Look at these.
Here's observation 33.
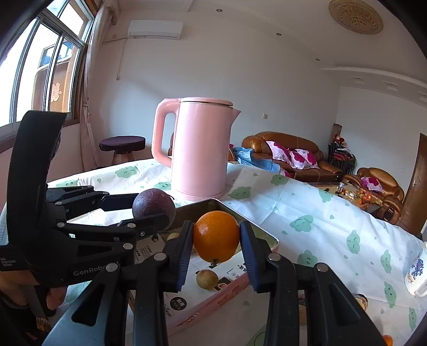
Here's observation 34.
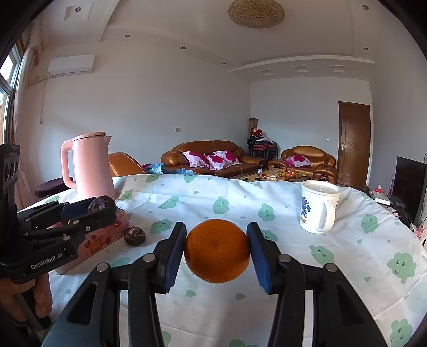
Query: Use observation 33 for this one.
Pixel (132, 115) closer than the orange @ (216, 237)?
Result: no
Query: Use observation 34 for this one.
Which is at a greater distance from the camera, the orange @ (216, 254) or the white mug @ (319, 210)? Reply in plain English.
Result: The white mug is more distant.
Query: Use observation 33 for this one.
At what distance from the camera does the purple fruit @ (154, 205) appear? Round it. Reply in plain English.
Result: Estimated at 16 cm.
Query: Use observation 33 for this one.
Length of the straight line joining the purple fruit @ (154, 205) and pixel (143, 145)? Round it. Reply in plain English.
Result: Just about 190 cm.
